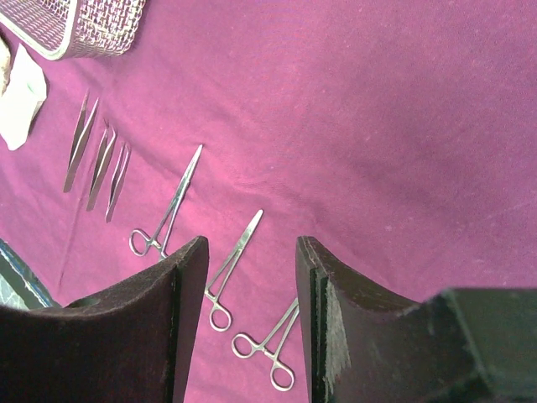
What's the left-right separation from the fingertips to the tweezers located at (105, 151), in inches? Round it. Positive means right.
-6
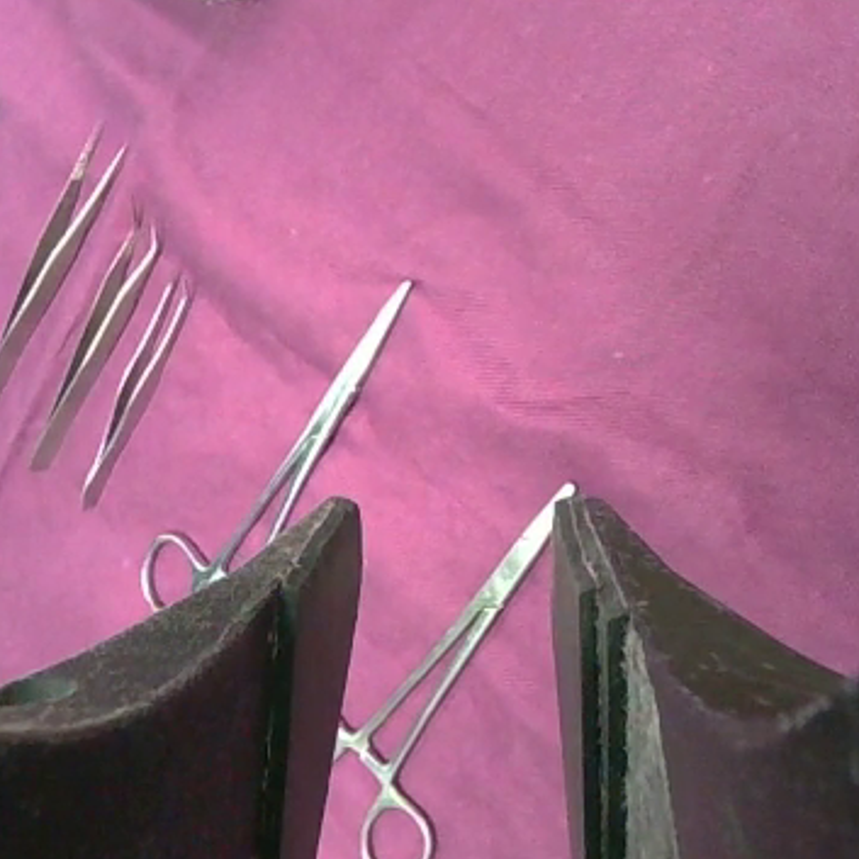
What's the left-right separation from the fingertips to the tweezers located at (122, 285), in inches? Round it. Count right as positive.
-5
